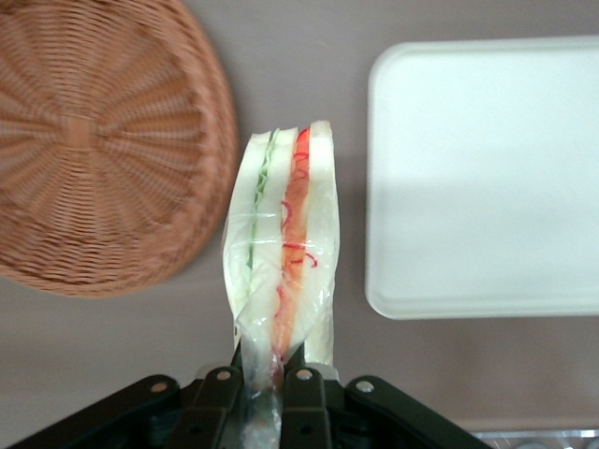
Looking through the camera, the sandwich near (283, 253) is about 0.15 meters away.
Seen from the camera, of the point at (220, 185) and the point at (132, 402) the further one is the point at (220, 185).
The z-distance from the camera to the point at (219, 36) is 0.32 meters.
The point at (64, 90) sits 0.32 meters from the camera.
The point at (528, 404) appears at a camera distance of 0.43 meters.
